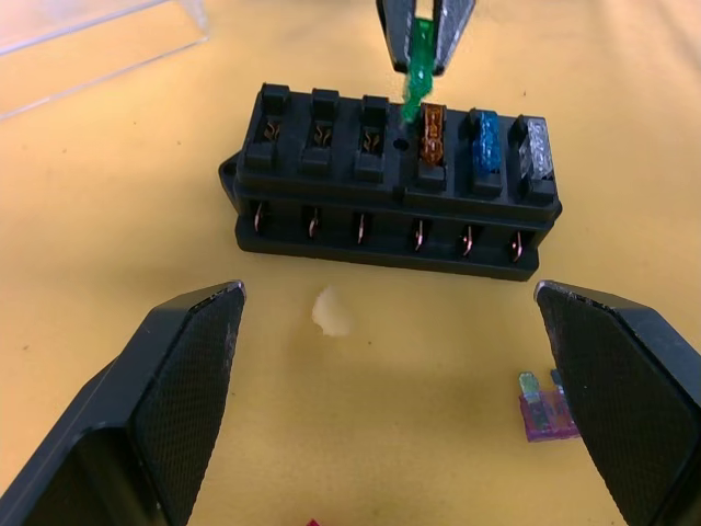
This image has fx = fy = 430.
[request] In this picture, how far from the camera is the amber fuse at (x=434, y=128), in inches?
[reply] 4.8 in
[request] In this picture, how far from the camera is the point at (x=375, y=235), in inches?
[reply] 5.2 in
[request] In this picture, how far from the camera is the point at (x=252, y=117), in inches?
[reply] 5.0 in
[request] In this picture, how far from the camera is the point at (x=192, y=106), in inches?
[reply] 6.6 in
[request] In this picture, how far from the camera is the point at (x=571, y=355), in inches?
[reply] 3.4 in
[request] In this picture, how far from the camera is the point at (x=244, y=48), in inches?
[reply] 7.3 in
